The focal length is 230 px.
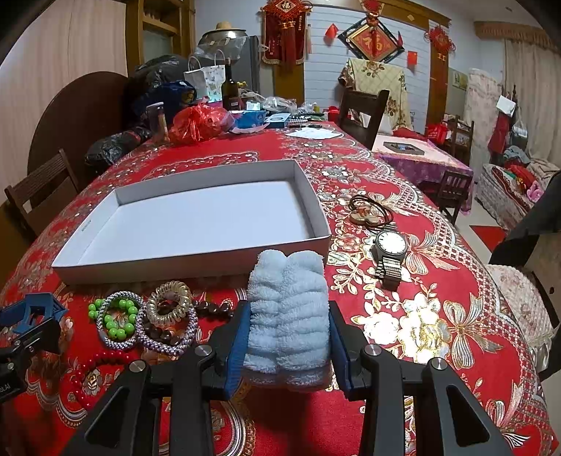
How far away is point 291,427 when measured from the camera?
95 millimetres

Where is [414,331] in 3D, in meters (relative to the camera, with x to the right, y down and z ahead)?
(0.105, 0.078, 0.141)

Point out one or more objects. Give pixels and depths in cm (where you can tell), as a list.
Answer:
- pale blue fluffy scrunchie (287, 312): 10.5 cm
- dark cord pendant (370, 213)
- metal-strap wristwatch (390, 250): 20.3 cm
- coiled clear hair tie (170, 301)
- braided grey-lilac band (164, 334)

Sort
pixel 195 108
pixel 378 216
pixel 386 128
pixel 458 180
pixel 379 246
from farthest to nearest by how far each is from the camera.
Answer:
pixel 386 128 → pixel 458 180 → pixel 195 108 → pixel 378 216 → pixel 379 246

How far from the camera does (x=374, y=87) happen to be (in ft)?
7.343

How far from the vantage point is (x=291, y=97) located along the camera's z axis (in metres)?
2.431

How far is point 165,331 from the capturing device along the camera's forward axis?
14.1 cm

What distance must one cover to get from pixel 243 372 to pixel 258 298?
0.040 meters

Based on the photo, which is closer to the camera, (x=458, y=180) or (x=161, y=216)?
(x=161, y=216)

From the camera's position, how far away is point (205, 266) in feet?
0.613

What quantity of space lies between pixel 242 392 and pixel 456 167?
2.132 meters

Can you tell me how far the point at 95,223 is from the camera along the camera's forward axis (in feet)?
0.913

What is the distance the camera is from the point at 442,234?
239 millimetres

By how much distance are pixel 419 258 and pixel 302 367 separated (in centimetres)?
18.8

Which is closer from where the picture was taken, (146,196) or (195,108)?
(146,196)

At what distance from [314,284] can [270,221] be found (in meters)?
0.164

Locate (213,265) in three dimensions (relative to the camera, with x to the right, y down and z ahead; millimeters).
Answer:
(-58, 31, 187)

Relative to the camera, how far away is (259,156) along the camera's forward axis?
1.625 feet
